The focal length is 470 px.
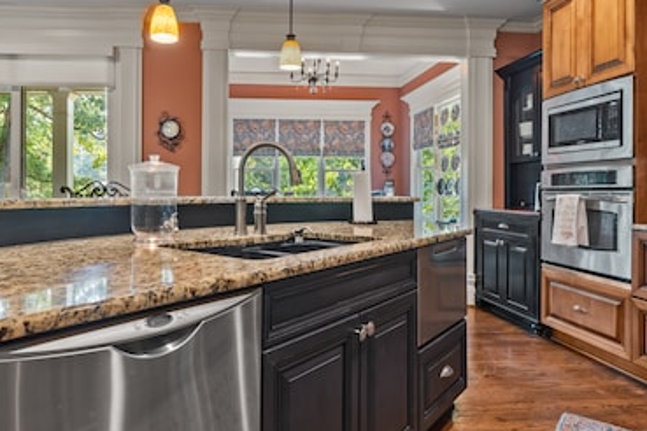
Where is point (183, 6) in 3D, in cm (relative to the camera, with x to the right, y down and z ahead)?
(-123, -182, 384)

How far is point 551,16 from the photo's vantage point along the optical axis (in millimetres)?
3271

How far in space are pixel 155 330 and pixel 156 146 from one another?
11.5ft

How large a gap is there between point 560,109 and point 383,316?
2290 mm

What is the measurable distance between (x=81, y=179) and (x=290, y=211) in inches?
106

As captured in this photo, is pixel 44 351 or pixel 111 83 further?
pixel 111 83

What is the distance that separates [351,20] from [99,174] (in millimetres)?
2733

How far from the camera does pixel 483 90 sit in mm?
4487

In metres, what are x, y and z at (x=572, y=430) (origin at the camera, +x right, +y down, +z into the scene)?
(1.06, 0.92, 2.28)

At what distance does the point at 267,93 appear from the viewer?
7.08 m

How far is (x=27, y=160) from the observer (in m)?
4.02

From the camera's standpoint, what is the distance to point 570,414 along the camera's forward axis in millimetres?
2434

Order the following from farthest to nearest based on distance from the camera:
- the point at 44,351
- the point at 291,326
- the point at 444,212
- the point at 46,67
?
the point at 444,212
the point at 46,67
the point at 291,326
the point at 44,351

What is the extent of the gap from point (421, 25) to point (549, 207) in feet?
6.82

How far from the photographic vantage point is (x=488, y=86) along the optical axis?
4486 millimetres

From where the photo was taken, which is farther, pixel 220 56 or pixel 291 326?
pixel 220 56

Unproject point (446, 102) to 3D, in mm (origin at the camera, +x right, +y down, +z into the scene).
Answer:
(1459, -1404, 5876)

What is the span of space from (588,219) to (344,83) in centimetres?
485

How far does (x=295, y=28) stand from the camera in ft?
13.7

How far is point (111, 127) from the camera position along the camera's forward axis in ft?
13.1

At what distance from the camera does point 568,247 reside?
3147 mm

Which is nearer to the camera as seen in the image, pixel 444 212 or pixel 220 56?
pixel 220 56

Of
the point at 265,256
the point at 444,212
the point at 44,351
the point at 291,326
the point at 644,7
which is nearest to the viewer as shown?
the point at 44,351
